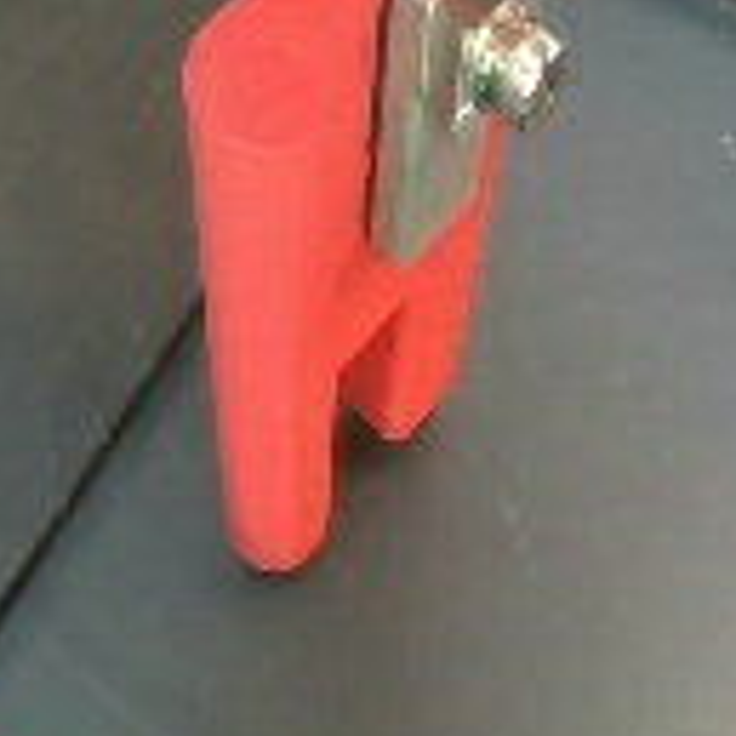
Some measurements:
Prompt: Which object has the greater depth, the spot at pixel 539,145 or the spot at pixel 282,413?
Response: spot at pixel 539,145

Prompt: Distance of the spot at pixel 145,613 from the lens, in centimetres? No need to be exact. Digits only.
Response: 20

Prompt: What is the distance between the camera and the spot at pixel 219,670, in centimetres? No need to be exact. Digits only.
Response: 20

